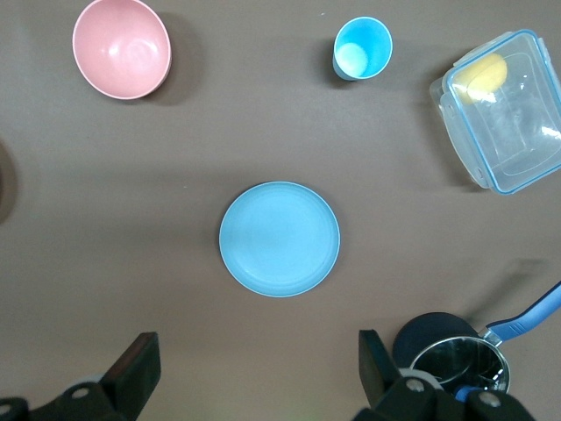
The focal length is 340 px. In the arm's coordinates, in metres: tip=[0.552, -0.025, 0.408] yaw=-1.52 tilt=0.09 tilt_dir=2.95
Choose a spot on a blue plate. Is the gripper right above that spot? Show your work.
Blue plate: at (279, 230)
Where the gripper would land: (279, 197)
Offset right in the picture ≈ -0.001 m
Offset up in the picture ≈ -0.056 m
Picture right, in the arm's axes = (cos(yaw), sin(yaw)) = (cos(-1.52), sin(-1.52)) = (0.051, -0.999)
Picture up, in the arm's axes = (-sin(yaw), cos(yaw)) = (0.999, 0.051)
Move = offset right × picture right + offset up × picture up = -0.001 × (0.051, -0.999) + (-0.056) × (0.999, 0.051) = (-0.056, -0.002) m
New position = tip + move = (0.552, -0.025) + (-0.056, -0.002) = (0.496, -0.027) m
Distance to move = √((-0.056)² + (-0.002)²) = 0.056 m
Lined up (within 0.02 m)? 0.056 ≥ 0.02, so no
